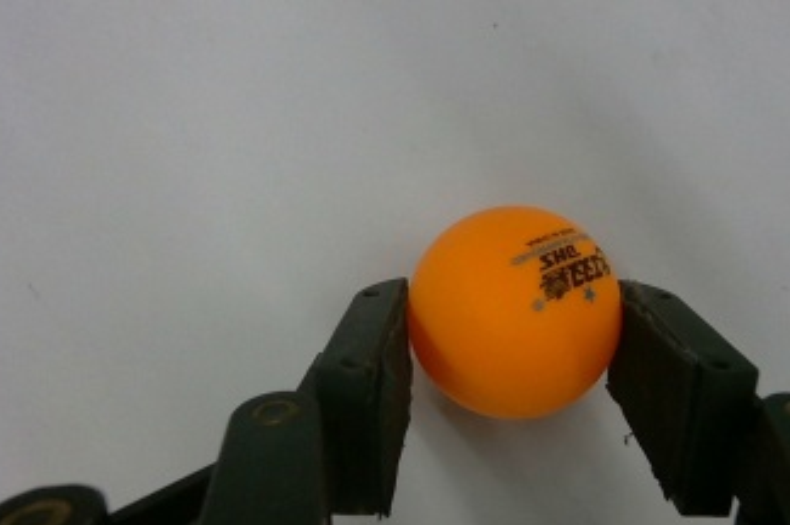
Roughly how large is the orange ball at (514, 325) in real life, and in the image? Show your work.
True span: about 3.1 cm
Edges: (514, 207), (514, 416)
Apparent span = 416 - 207 = 209 px
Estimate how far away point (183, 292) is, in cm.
12.2
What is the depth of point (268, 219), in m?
0.12
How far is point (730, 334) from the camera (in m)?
0.13
